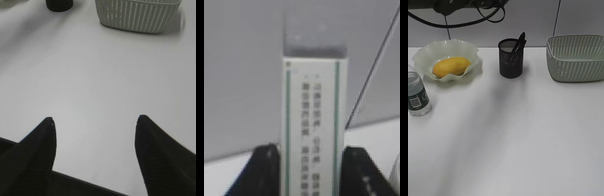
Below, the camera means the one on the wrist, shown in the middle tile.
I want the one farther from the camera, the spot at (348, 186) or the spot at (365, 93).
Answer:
The spot at (365, 93).
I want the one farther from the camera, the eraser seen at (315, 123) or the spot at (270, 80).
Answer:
The spot at (270, 80).
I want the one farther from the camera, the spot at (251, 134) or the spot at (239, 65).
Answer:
The spot at (251, 134).
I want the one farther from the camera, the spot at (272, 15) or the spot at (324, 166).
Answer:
The spot at (272, 15).
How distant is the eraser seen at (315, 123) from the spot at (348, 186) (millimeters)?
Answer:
Around 16 mm.
